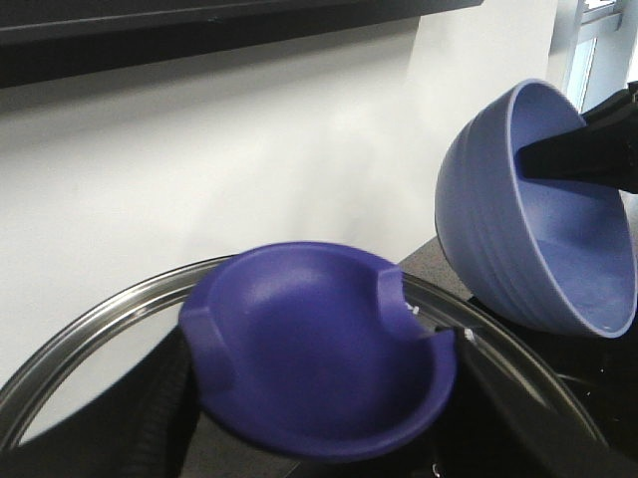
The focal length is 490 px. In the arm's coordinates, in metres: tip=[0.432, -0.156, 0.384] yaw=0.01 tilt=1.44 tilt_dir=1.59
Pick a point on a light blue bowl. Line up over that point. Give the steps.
Light blue bowl: at (559, 269)
Spot straight below the gripper: (317, 358)
Offset right in the image ≈ 0.147 m
Offset up in the image ≈ 0.172 m
Image right, in the arm's axes = (cos(yaw), sin(yaw)) = (cos(0.01), sin(0.01)) = (1.000, 0.010)
Image up, in the arm's axes = (-sin(yaw), cos(yaw)) = (-0.010, 1.000)
Move = offset right × image right + offset up × image up = 0.147 × (1.000, 0.010) + 0.172 × (-0.010, 1.000) = (0.145, 0.173) m
Target = tip + move = (0.432, -0.156) + (0.145, 0.173) = (0.577, 0.017) m
Distance to move = √(0.145² + 0.173²) = 0.226 m
Already lined up (within 0.02 m)? 0.226 ≥ 0.02, so no
